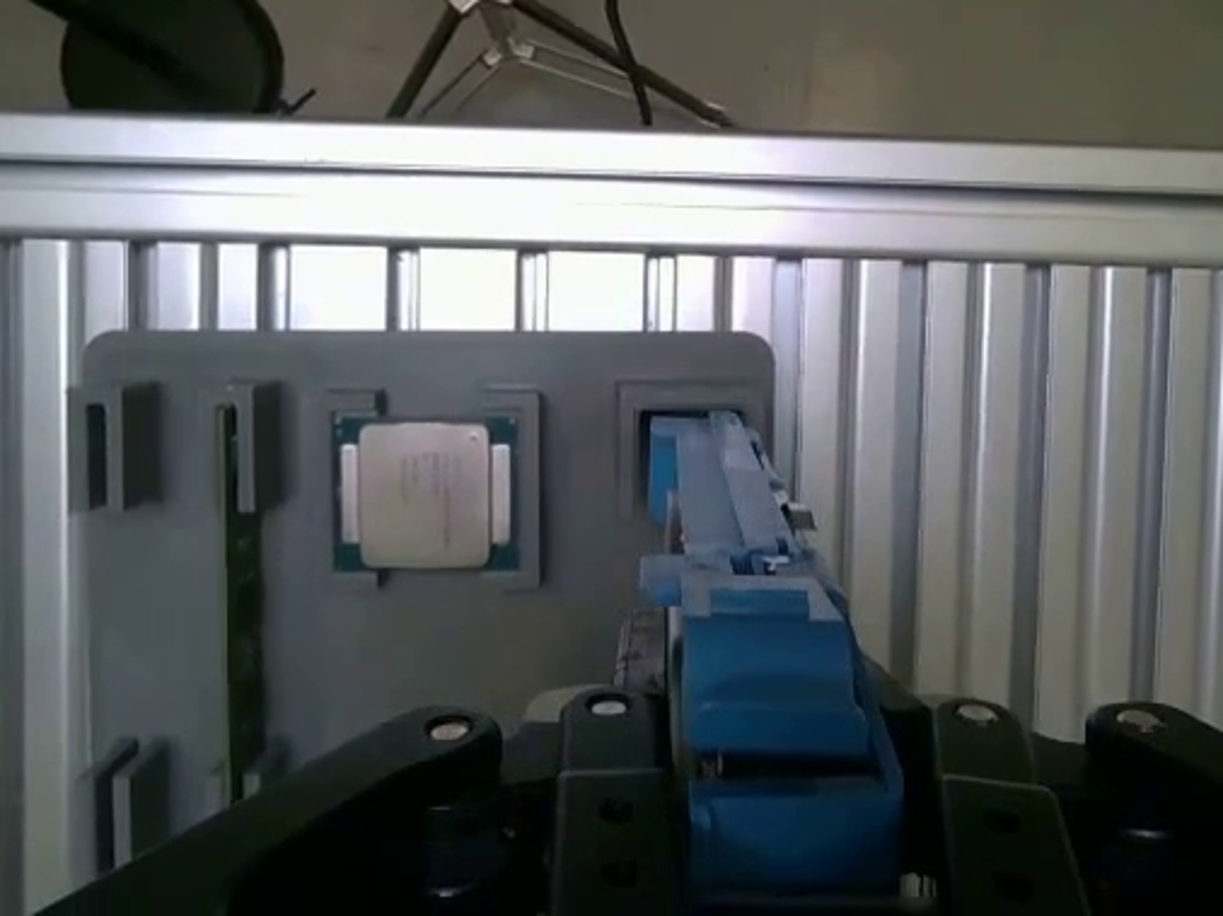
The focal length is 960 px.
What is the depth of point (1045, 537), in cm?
30.9
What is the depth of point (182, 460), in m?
0.272
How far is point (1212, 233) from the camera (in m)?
0.317
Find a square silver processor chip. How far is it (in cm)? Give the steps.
Pixel: (424, 474)
Endpoints: (422, 424), (422, 566)
Apparent span = 566 - 424 = 142 px
True span ~ 4.0 cm
Distance = focal length * true span / apparent span = 960 * 4.0 / 142 = 27.0 cm
